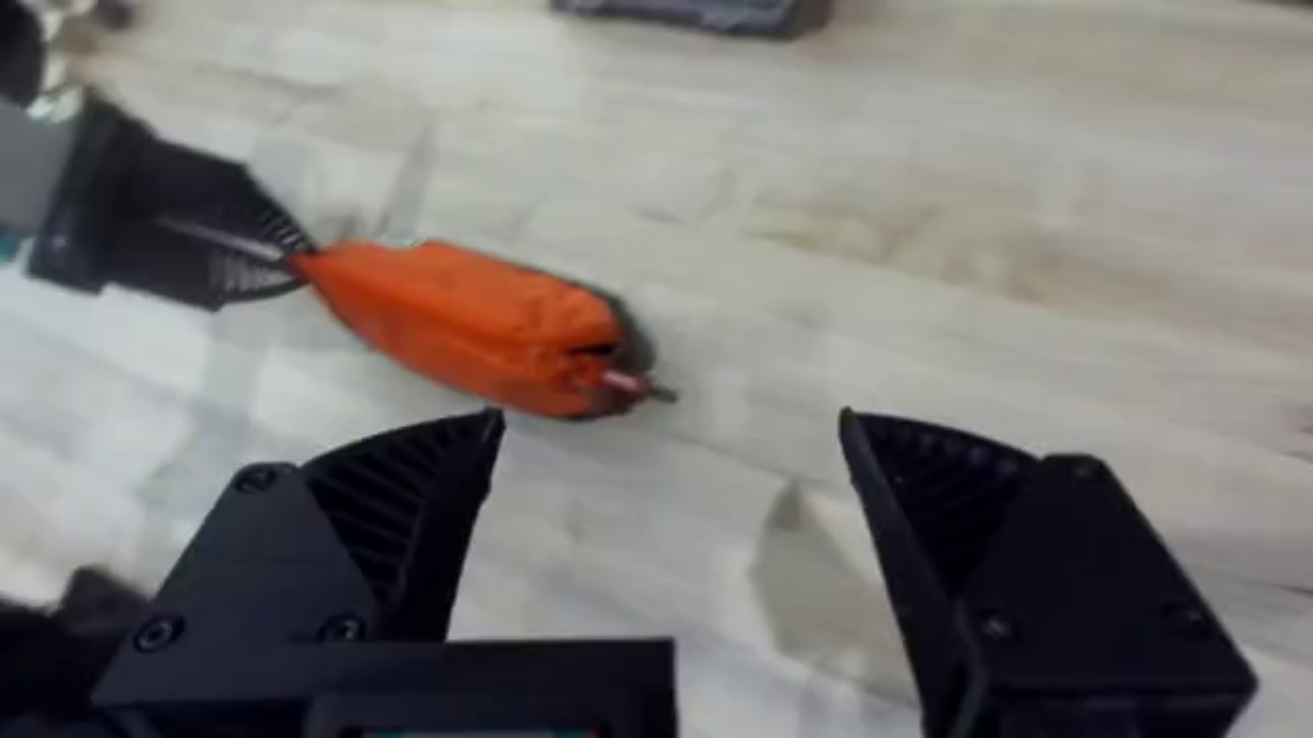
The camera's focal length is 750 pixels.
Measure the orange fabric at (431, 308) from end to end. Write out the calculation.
Actual span ≈ 19.9 cm
Edge pixels: (295, 265), (606, 365)
Span in the image = √((606 - 295)² + (365 - 265)²) = 327 px
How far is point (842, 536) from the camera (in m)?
0.41
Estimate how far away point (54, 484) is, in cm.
62.4
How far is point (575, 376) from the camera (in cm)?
41.3
